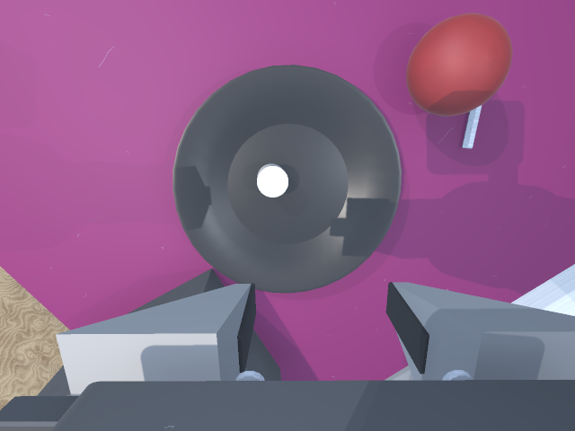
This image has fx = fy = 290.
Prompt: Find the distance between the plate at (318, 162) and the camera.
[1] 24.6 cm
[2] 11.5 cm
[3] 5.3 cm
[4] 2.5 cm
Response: [1] 24.6 cm

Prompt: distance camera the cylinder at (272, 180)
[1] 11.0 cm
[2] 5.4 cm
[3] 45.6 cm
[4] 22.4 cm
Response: [4] 22.4 cm

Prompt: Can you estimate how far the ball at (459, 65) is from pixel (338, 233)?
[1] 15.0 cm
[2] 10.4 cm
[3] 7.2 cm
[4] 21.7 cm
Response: [1] 15.0 cm

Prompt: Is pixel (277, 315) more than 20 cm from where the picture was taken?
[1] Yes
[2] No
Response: [1] Yes

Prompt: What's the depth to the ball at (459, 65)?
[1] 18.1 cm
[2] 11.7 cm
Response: [1] 18.1 cm

